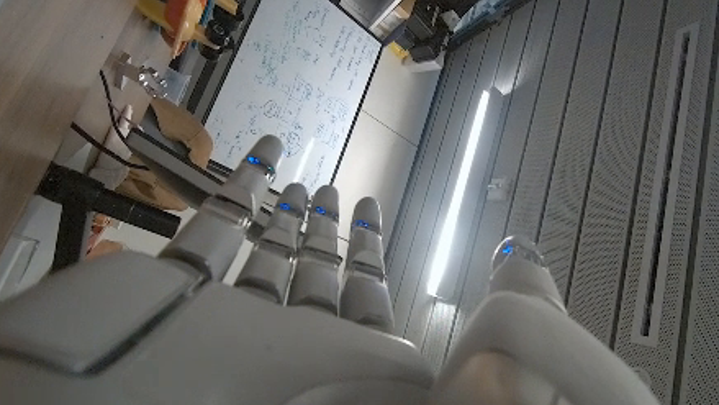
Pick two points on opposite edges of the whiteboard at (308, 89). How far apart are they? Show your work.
Real span: about 72.2 cm
Edges: (236, 57), (355, 111)
Span in the image = sqrt((355 - 236)^2 + (111 - 57)^2) = 131 px
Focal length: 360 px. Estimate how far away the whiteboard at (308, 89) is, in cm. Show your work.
Distance = focal length * real span / span in the image = 360 * 72.2 / 131 = 198.4 cm
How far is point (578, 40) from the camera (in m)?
1.925
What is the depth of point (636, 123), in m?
1.521
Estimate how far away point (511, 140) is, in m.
2.074
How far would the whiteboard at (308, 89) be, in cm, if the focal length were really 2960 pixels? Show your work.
Distance = focal length * real span / span in the image = 2960 * 72.2 / 131 = 1631.4 cm
